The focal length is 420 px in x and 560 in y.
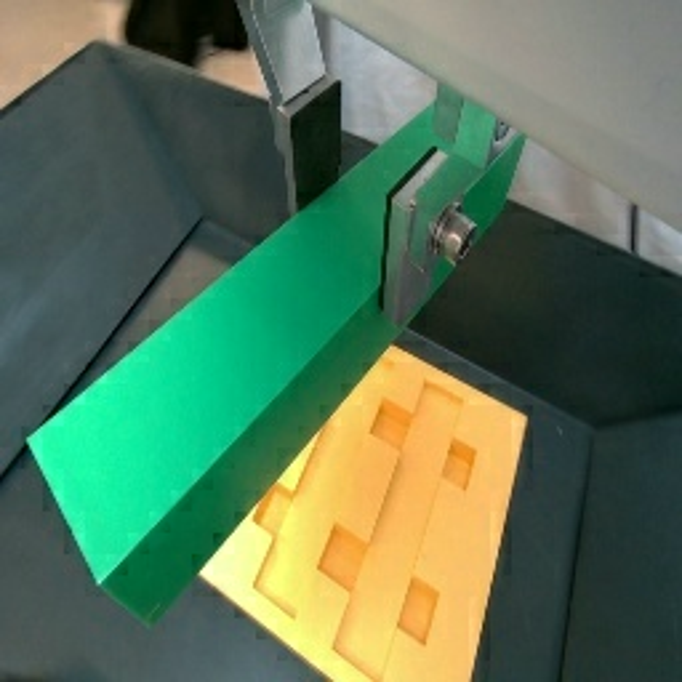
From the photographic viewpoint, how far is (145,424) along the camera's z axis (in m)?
0.10

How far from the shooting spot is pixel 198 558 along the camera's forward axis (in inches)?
4.52

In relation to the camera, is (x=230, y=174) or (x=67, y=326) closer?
(x=67, y=326)

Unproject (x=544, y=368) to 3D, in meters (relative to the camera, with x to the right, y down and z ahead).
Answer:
(0.226, 0.023, 0.442)

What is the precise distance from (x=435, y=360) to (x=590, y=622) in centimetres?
23.6

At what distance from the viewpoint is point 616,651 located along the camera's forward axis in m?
0.32

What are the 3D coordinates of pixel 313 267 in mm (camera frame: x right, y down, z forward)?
(-6, -17, 131)

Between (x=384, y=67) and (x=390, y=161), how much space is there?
40.5 cm

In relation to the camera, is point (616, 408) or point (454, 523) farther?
point (616, 408)

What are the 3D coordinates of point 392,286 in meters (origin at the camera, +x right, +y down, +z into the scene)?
(0.018, -0.012, 0.123)

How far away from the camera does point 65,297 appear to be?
0.48 m

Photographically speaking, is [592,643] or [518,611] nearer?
[592,643]

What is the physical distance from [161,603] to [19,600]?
384 mm

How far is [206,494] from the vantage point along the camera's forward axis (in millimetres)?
103

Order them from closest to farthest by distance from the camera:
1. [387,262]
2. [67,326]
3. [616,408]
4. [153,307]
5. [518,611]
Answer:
[387,262]
[518,611]
[616,408]
[67,326]
[153,307]

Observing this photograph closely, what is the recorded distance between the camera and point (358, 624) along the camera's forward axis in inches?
12.95

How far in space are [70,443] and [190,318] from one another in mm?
38

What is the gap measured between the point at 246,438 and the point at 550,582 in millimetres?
383

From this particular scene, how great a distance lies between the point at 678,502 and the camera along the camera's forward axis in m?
0.35

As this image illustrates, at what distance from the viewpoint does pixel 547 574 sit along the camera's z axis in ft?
1.26

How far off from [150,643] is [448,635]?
0.840 feet

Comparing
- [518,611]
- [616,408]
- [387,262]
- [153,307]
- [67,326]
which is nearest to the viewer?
[387,262]

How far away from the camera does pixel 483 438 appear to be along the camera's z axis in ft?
1.27
